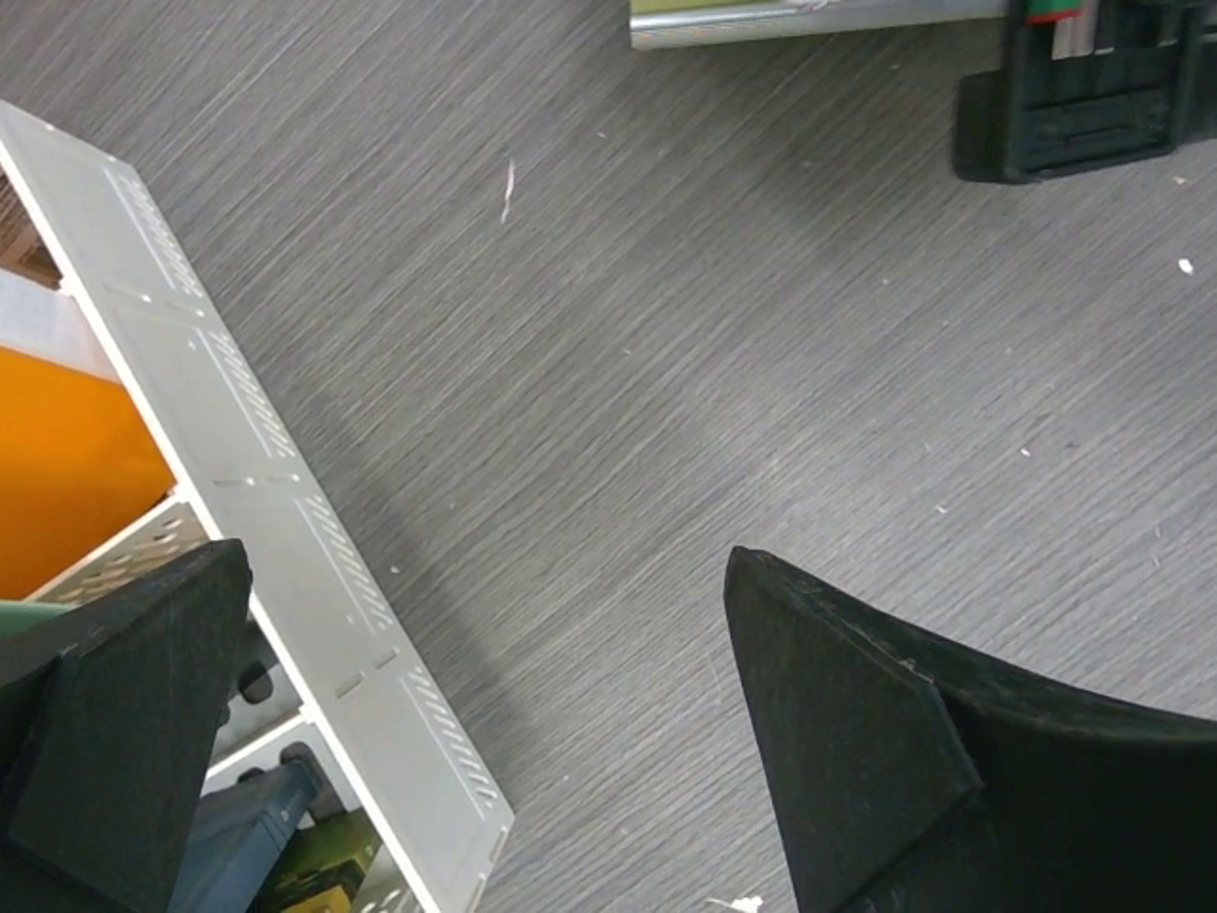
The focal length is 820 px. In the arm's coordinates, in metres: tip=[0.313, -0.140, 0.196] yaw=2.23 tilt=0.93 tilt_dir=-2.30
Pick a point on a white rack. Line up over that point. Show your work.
White rack: at (354, 704)
Where the gripper would land: (591, 522)
Gap right in the picture ~ -0.072 m
Gap up in the picture ~ -0.058 m
Picture right, in the arm's axes = (cos(yaw), sin(yaw)) = (cos(2.23), sin(2.23)) = (-0.612, 0.790)
Picture up, in the arm's axes = (-sin(yaw), cos(yaw)) = (-0.790, -0.612)
Move = gap right * picture right + gap up * picture up = -0.072 * (-0.612, 0.790) + (-0.058) * (-0.790, -0.612) = (0.090, -0.021) m
Target = tip + move = (0.313, -0.140) + (0.090, -0.021) = (0.403, -0.161) m
Length of the move = sqrt(0.090**2 + (-0.021)**2) = 0.092 m
Lined up to begin with (within 0.02 m)? 0.092 >= 0.02, so no
